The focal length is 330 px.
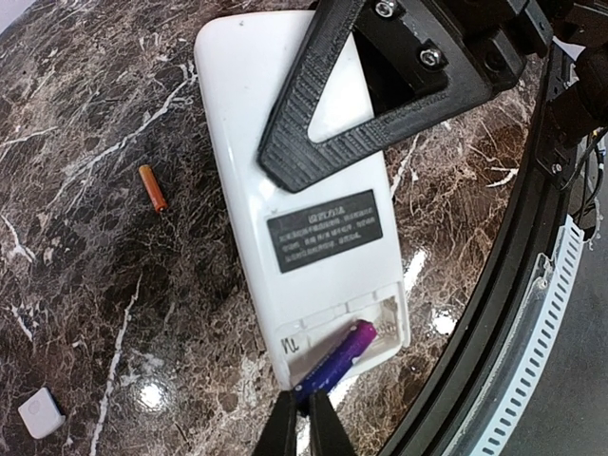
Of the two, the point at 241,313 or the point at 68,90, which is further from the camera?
the point at 68,90

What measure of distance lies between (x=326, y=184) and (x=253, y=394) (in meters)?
0.193

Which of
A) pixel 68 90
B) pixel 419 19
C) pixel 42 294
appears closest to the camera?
pixel 419 19

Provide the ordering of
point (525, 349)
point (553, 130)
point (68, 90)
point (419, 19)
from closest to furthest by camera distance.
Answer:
point (419, 19) → point (525, 349) → point (68, 90) → point (553, 130)

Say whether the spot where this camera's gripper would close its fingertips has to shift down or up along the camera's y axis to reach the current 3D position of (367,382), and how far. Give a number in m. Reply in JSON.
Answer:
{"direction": "down", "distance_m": 0.067}

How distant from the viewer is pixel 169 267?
0.792 ft

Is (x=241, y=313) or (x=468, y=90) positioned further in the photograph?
(x=241, y=313)

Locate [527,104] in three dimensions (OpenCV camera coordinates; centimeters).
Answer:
(29.7, -16.1, 32.4)

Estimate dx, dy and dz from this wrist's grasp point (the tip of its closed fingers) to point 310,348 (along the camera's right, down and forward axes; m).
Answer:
(0.002, -0.014, 0.013)

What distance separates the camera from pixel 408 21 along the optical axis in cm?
8.1

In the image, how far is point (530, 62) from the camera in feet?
1.140

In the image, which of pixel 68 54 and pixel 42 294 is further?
pixel 68 54

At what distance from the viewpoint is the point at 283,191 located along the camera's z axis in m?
0.094

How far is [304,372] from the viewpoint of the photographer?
105 millimetres

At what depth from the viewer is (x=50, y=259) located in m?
0.231

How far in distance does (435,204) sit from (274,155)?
0.750ft

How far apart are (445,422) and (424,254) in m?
0.153

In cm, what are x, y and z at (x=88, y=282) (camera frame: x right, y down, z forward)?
(-17.2, 4.4, 23.1)

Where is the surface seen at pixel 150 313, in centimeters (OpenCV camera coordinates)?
(-11.3, 6.6, 23.2)

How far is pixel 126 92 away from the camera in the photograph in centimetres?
27.4

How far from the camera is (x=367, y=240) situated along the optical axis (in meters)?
0.104

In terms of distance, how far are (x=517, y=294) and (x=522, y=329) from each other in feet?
0.112

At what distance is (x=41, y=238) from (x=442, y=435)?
400mm

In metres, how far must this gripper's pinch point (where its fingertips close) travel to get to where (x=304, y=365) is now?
0.015

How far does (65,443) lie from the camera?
0.194 meters

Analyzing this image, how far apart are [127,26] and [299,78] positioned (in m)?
0.350

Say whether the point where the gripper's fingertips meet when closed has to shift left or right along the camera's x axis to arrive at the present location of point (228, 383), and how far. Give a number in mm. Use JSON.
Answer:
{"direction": "left", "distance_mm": 54}
